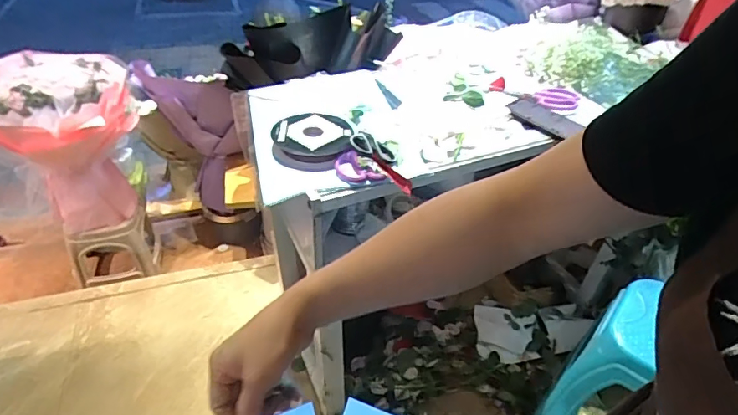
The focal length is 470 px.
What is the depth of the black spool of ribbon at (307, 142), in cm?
84.7
